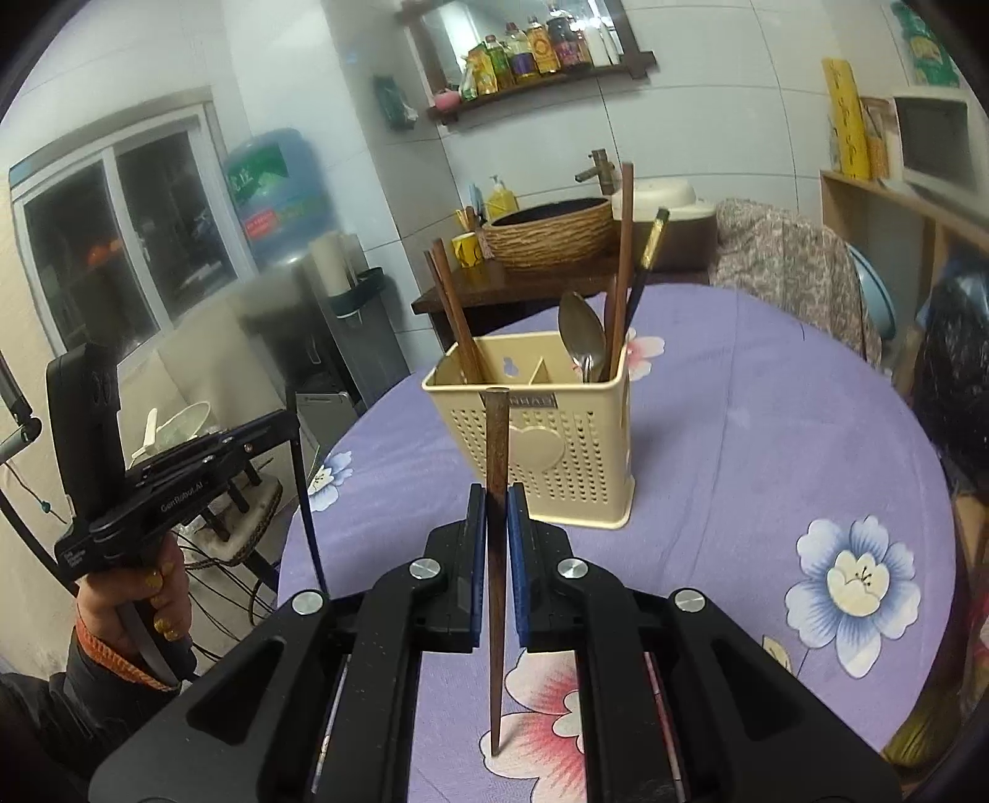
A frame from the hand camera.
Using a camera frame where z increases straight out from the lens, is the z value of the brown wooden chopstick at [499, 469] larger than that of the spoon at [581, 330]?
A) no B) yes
A

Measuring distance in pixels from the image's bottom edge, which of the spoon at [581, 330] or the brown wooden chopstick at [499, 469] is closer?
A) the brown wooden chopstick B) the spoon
A

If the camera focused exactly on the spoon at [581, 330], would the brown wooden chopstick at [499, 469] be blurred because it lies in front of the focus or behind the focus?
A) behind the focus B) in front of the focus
B

